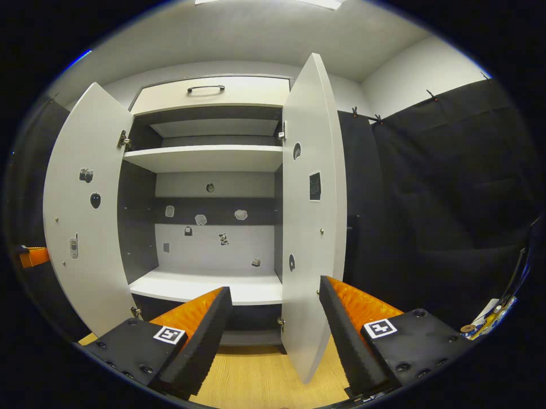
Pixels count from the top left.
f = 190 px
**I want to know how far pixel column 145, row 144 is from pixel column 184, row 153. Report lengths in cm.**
23.8 cm

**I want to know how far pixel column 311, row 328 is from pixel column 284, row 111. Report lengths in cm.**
55.8 cm

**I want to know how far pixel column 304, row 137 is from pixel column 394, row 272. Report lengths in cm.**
108.4 cm

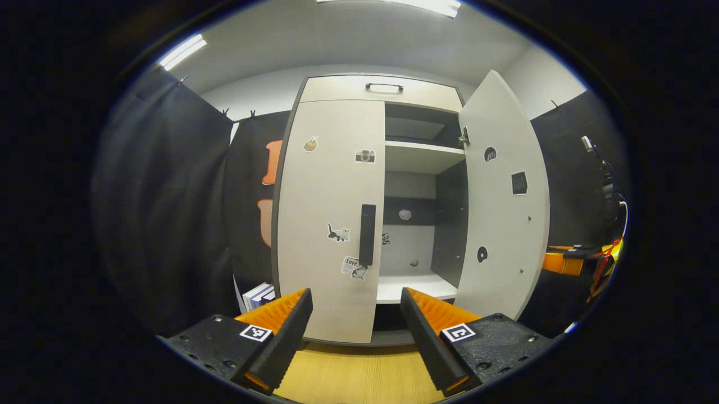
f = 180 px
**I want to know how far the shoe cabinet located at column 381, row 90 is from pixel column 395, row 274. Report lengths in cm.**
74.4 cm

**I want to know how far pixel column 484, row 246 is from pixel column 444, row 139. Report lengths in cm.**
44.3 cm

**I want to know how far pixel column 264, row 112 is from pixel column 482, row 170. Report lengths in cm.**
136.7 cm

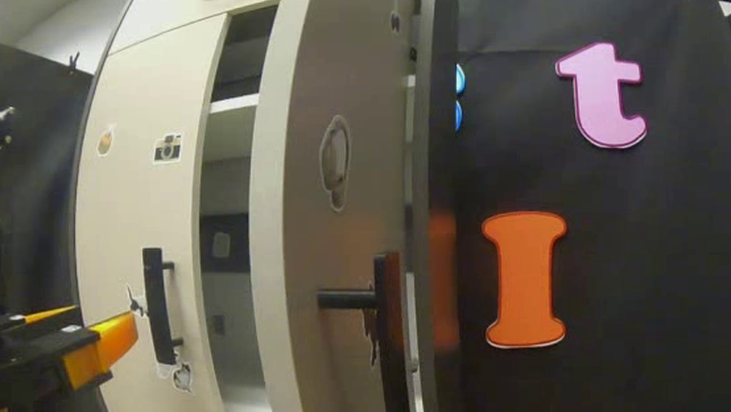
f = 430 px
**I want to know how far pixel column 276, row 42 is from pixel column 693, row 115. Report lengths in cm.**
87.0 cm

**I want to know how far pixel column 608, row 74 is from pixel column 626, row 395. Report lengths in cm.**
76.3 cm

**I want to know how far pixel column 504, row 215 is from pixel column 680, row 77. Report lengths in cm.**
53.1 cm

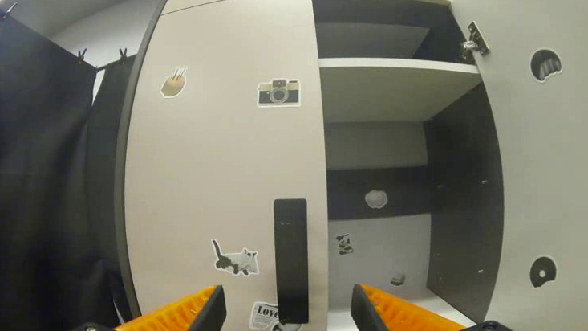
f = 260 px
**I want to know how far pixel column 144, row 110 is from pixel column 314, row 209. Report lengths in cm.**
25.8 cm

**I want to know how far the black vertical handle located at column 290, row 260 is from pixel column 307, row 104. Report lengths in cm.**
18.5 cm

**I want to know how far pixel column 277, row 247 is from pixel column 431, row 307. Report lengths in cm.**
42.6 cm

